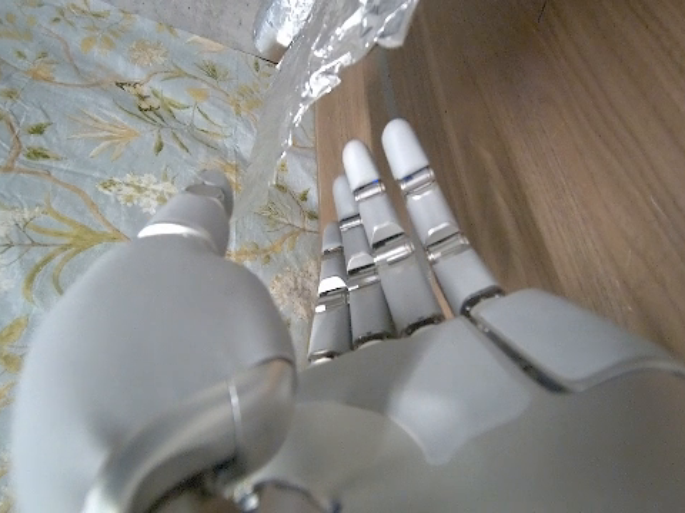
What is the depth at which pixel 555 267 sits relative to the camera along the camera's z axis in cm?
24.8

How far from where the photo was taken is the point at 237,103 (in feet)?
2.29

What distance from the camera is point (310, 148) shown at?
764 mm

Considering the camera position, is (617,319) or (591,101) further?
(591,101)

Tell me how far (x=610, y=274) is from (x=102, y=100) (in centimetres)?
73.4

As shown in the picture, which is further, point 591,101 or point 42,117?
point 42,117

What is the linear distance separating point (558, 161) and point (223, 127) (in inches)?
23.44

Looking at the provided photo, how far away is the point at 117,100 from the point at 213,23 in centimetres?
39.3

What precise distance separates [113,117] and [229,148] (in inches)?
7.63

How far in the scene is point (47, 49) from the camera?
1.825 feet

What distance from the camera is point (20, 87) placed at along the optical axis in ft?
1.60

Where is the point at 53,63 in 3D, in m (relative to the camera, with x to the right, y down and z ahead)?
(-0.503, -0.309, 0.545)

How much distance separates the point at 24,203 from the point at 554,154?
59.4 cm

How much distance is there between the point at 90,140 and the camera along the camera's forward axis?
49.5 cm

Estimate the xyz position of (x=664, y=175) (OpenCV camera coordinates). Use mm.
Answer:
(196, -45, 204)

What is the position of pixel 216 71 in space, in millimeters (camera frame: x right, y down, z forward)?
(-283, -379, 712)

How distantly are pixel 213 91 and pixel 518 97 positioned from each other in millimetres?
611

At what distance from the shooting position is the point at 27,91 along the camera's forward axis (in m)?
0.49

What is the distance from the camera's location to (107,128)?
1.720ft

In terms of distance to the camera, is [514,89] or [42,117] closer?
[514,89]

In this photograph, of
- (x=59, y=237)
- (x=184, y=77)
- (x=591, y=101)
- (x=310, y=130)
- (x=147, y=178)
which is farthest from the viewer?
(x=310, y=130)

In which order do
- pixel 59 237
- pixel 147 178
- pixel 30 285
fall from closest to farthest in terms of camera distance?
pixel 30 285 < pixel 59 237 < pixel 147 178

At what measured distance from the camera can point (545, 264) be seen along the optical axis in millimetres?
255
